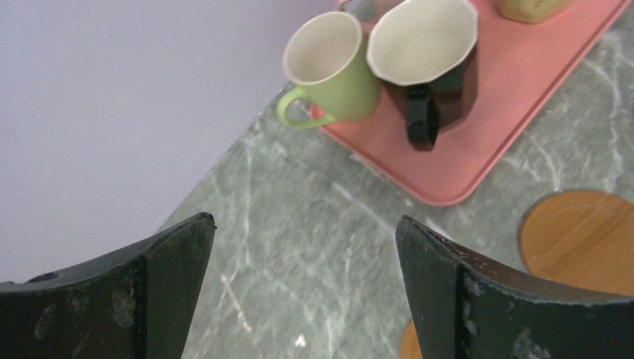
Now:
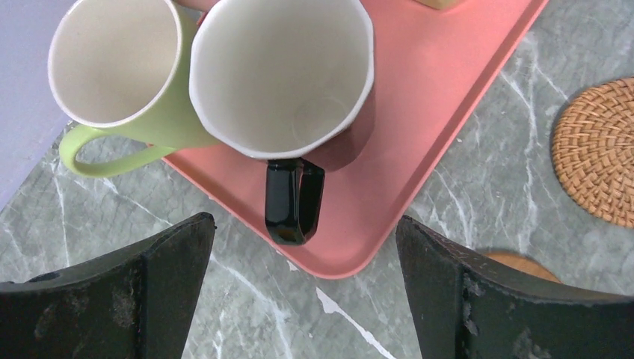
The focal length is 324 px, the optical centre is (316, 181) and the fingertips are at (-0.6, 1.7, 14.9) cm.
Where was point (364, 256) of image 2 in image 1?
[466, 191]
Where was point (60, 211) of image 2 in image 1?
[248, 168]
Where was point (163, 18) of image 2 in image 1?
[347, 34]
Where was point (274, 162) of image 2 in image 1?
[412, 89]
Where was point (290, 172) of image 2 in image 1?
[424, 100]
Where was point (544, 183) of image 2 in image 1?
[629, 139]
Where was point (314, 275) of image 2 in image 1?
[426, 202]
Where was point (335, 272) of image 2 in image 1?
[442, 200]
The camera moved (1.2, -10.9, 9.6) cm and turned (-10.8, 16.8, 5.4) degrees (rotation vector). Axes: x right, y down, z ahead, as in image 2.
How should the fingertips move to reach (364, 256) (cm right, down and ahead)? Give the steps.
Match in image 1: (466, 191)
Lens distortion: small
With the camera's turn undone = (466, 191) rotated by (10.8, -16.8, -5.4) degrees = (360, 122)
Shift in y = 122 - 256 = -134 px
Pixels from centre = 122 - 181 = -59 px
Depth = (focal length * move down - pixels from centre * move ahead) / shift = (324 * (-10.9) - (-59) * 9.6) / (-134) = (-3531.6 - (-566.4)) / (-134) = -2965.2 / (-134) = 22.1 cm
Right of the camera = (x - centre x) * depth / focal length = (364 - 316) * 22.1 / 324 = 3.3 cm
Down from the camera = (y - centre y) * depth / focal length = (256 - 181) * 22.1 / 324 = 5.1 cm
Offset = (right, down, depth) - fingertips = (3.3, 5.1, 22.1) - (-0.6, 1.7, 14.9) = (3.9, 3.4, 7.2) cm
Between the fingers? no
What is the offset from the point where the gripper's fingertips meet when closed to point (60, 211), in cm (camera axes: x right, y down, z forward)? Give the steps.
Match in image 1: (248, 168)
Lens distortion: small
With the camera's turn undone = (248, 168) rotated by (10.8, -16.8, -5.4) degrees = (131, 112)
Shift in y = 112 - 211 = -99 px
Pixels from centre = 112 - 181 = -69 px
Depth = (focal length * move down - pixels from centre * move ahead) / shift = (324 * (-10.9) - (-69) * 9.6) / (-99) = (-3531.6 - (-662.4)) / (-99) = -2869.2 / (-99) = 29.0 cm
Right of the camera ≈ -23.2 cm
Down from the camera ≈ 2.7 cm
Offset = (right, down, depth) - fingertips = (-23.2, 2.7, 29.0) - (-0.6, 1.7, 14.9) = (-22.6, 1.0, 14.1) cm
Between the fingers? no
